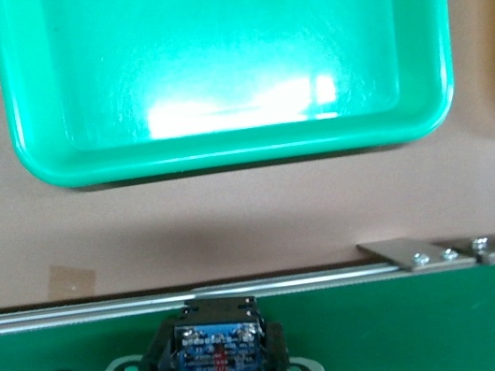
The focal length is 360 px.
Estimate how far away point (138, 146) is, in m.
0.22
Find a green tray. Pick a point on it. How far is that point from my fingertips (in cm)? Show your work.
Where the fingertips would meet: pixel (223, 343), depth ≈ 16.4 cm
Green tray: pixel (131, 81), depth ≈ 22.3 cm
Forward = object depth − fingertip depth = 22.3 − 16.4 = 5.9 cm
Right of the fingertips ≈ -6.1 cm
Down from the fingertips ≈ -14.0 cm
Straight-line distance = √(forward² + right² + down²) = √(5.9² + (-6.1)² + (-14.0)²) = 16.4 cm
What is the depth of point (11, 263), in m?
0.23
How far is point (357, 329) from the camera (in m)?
0.17
